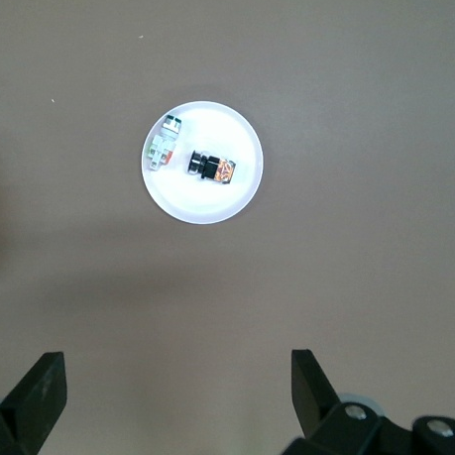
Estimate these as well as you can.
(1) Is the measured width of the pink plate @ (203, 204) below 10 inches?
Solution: Yes.
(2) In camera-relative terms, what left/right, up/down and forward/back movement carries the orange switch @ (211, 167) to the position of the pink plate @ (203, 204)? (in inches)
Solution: 0.5 to the left, 2.1 down and 1.4 forward
